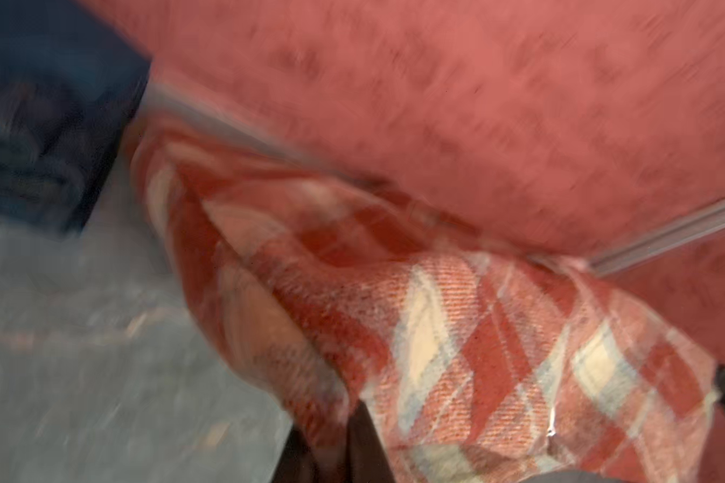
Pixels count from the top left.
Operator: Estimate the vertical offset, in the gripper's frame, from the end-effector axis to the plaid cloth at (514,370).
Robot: down by 2.4 inches
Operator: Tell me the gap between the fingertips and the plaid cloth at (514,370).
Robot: ~5.2 inches
